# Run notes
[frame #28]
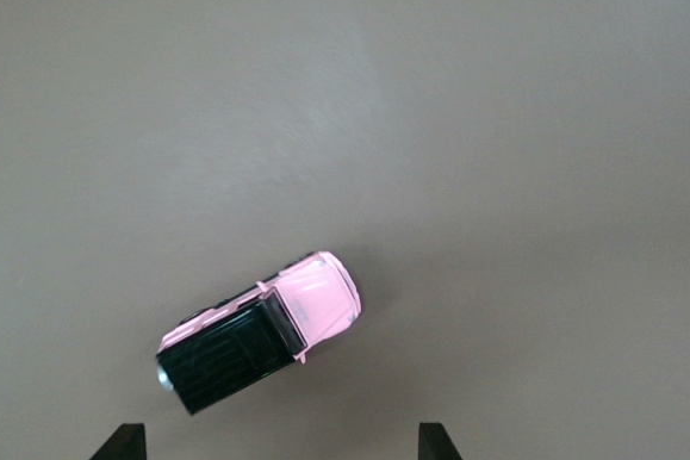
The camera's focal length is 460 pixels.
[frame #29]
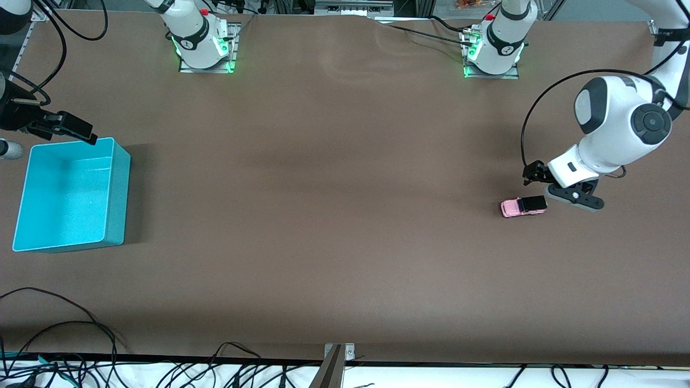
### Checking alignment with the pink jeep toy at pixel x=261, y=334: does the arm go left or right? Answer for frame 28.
Left

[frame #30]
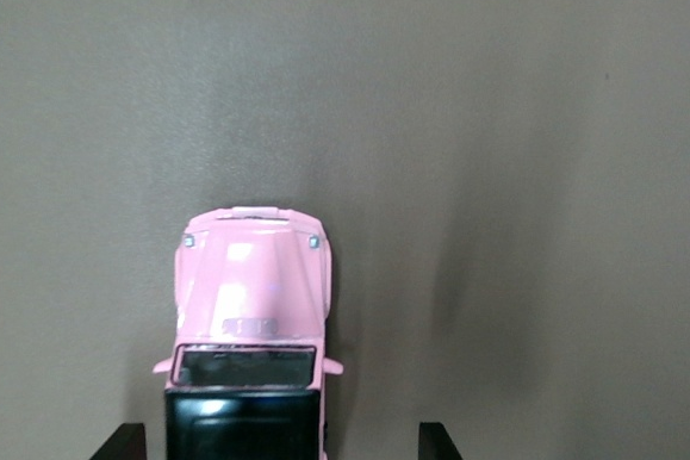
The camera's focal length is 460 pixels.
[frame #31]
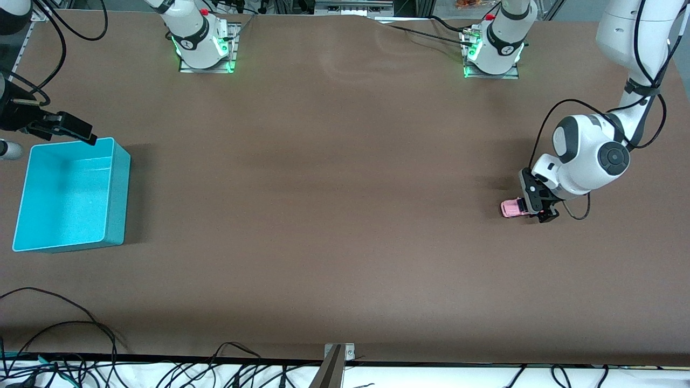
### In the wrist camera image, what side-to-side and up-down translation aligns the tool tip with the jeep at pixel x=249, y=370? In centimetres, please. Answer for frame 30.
Left: 1cm, up: 3cm

